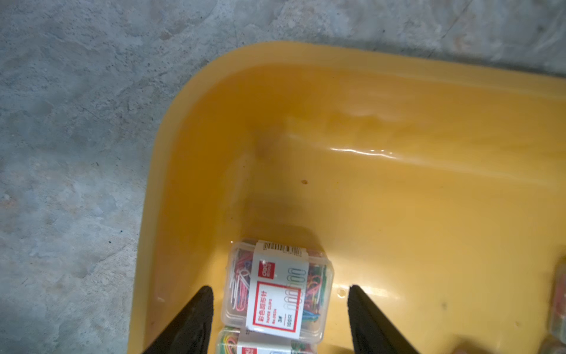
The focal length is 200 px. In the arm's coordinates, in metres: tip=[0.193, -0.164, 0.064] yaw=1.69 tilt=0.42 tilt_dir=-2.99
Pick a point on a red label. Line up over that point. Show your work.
Red label: pixel (266, 272)
Spot straight below the gripper: (280, 265)
Offset right in the picture ≈ -0.009 m
Offset up in the picture ≈ -0.004 m
Picture right, in the arm's axes = (cos(yaw), sin(yaw)) = (cos(1.69), sin(1.69)) = (-0.119, 0.993)
Picture up, in the arm's axes = (-sin(yaw), cos(yaw)) = (-0.993, -0.119)
Move = offset right · picture right + offset up · picture up = -0.009 · (-0.119, 0.993) + (-0.004) · (-0.993, -0.119) = (0.005, -0.008) m
New position = tip + move = (0.193, -0.164) + (0.005, -0.008) = (0.198, -0.172) m
Length of the move = √(0.005² + (-0.008)²) = 0.009 m
Already lined up (within 0.02 m)? 0.009 < 0.02, so yes
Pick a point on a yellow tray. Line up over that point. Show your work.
Yellow tray: pixel (392, 161)
Spot straight below the gripper: (280, 265)
Offset right in the picture ≈ 0.080 m
Offset up in the picture ≈ 0.060 m
Picture right, in the arm's axes = (cos(yaw), sin(yaw)) = (cos(1.69), sin(1.69)) = (-0.119, 0.993)
Picture up, in the arm's axes = (-sin(yaw), cos(yaw)) = (-0.993, -0.119)
Move = offset right · picture right + offset up · picture up = 0.080 · (-0.119, 0.993) + 0.060 · (-0.993, -0.119) = (-0.069, 0.072) m
New position = tip + move = (0.193, -0.164) + (-0.069, 0.072) = (0.124, -0.092) m
Length of the move = √((-0.069)² + 0.072²) = 0.100 m
Already lined up (within 0.02 m)? 0.100 ≥ 0.02, so no
